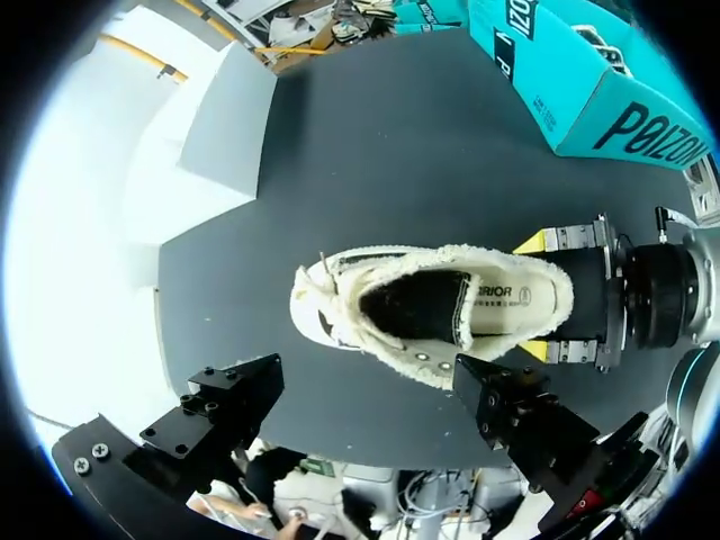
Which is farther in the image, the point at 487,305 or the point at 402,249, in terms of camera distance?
the point at 402,249

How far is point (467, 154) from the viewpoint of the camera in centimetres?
22.1

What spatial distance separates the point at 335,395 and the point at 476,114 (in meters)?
0.38

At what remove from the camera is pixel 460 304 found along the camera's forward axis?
0.589 feet

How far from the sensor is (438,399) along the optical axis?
0.720ft

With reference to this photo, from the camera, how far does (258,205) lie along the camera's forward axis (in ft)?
1.01

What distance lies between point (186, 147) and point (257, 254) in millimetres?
176

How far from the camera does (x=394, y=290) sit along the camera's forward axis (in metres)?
0.21

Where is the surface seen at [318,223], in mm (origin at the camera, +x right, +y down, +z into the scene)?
(-56, -63, 273)

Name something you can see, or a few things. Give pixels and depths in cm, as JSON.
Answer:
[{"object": "sneaker", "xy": [433, 303], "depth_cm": 19.3}]

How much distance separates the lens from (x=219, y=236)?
0.33 metres

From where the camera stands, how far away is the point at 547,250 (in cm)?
16.1

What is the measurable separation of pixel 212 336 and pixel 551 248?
0.48 metres

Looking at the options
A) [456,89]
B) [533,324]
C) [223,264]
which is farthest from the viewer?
[223,264]

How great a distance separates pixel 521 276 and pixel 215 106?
0.41m

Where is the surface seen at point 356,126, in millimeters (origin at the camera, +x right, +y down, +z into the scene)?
(-14, -196, 265)

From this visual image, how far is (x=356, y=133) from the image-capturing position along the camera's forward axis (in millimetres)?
264

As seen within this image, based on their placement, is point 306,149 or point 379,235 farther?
point 306,149
